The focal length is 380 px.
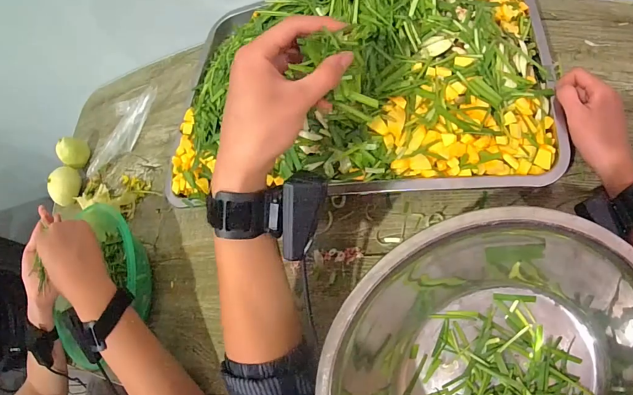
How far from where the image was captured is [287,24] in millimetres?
274

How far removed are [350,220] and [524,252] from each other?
0.688ft

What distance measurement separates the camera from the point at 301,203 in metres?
0.292

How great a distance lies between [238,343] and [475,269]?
26.1cm

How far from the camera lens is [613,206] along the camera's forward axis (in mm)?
270

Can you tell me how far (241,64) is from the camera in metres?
0.273

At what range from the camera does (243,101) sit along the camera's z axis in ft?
0.899

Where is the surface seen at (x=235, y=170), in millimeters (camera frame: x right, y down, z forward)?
(-60, -21, 277)

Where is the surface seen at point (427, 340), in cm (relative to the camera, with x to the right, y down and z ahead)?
(10.9, 14.5, 35.0)

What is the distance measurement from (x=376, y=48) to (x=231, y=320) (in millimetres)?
297

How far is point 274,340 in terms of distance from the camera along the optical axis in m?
0.304

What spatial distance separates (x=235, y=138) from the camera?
27.7cm

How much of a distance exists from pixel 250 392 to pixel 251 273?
10.6cm

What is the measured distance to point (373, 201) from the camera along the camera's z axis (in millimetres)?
419

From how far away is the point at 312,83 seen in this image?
282mm

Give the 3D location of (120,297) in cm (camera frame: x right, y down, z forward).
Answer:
(-24.9, 11.2, 41.2)
